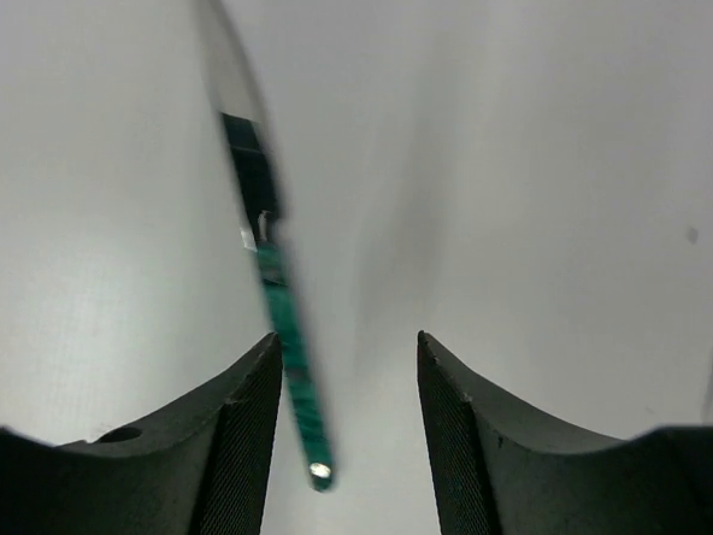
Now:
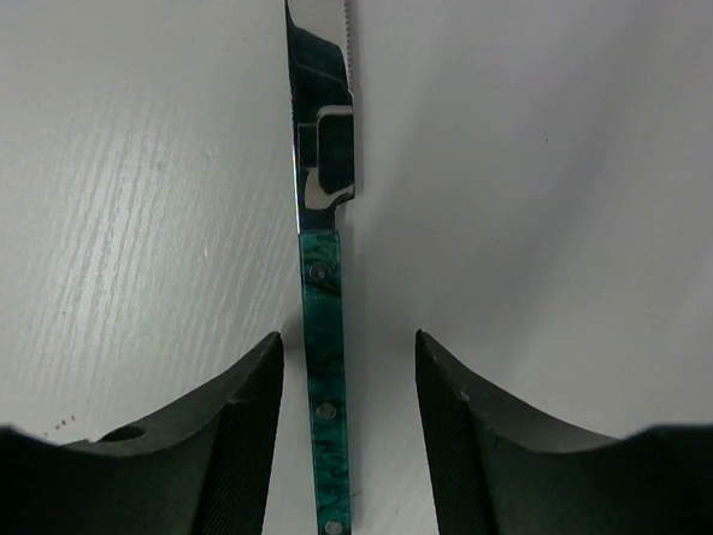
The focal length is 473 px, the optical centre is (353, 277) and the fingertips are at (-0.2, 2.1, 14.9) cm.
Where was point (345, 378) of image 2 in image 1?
[305, 348]
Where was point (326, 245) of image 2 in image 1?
[270, 252]
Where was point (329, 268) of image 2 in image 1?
[277, 269]
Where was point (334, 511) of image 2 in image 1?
[316, 454]
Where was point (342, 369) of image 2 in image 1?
[301, 337]
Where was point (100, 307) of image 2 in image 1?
[95, 328]
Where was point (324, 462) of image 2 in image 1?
[302, 416]
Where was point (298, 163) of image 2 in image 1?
[245, 200]
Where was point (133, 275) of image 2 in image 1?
[120, 299]
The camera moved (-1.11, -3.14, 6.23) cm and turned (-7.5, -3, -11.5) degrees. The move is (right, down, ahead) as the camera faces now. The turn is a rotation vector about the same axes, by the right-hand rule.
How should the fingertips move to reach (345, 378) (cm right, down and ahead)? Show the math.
Same point in image 1: (305, 348)
Lens distortion: small
With the camera's turn undone = (305, 348) rotated by (7.5, 3, 11.5) degrees = (323, 277)
Parallax in y = 277 - 378 = -101 px
Pixels from centre = 277 - 277 = 0 px
Depth = (focal length * move down - pixels from centre * move ahead) / parallax = (473 * (-3.14) - 0 * 6.23) / (-101) = (-1485.22 - 0) / (-101) = -1485.22 / (-101) = 14.7 cm
Right of the camera = (x - centre x) * depth / focal length = (345 - 353) * 14.7 / 473 = -0.2 cm
Down from the camera = (y - centre y) * depth / focal length = (378 - 277) * 14.7 / 473 = 3.1 cm
Offset = (right, down, depth) - fingertips = (-0.2, 3.1, 14.7) - (-0.2, 2.1, 14.9) = (0.0, 1.0, -0.2) cm
Between the fingers? yes
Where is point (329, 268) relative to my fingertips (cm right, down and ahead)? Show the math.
Same point in image 1: (277, 269)
Lens distortion: small
With the camera's turn undone = (277, 269) rotated by (7.5, 3, 11.5) degrees = (311, 195)
Parallax in y = 195 - 268 = -73 px
Pixels from centre = 195 - 277 = -82 px
Depth = (focal length * move down - pixels from centre * move ahead) / parallax = (473 * (-3.14) - (-82) * 6.23) / (-73) = (-1485.22 - (-510.86)) / (-73) = -974.36 / (-73) = 13.3 cm
Right of the camera = (x - centre x) * depth / focal length = (329 - 353) * 13.3 / 473 = -0.7 cm
Down from the camera = (y - centre y) * depth / focal length = (268 - 277) * 13.3 / 473 = -0.3 cm
Offset = (right, down, depth) - fingertips = (-0.7, -0.3, 13.3) - (-0.2, 2.1, 14.9) = (-0.5, -2.4, -1.6) cm
Between the fingers? no
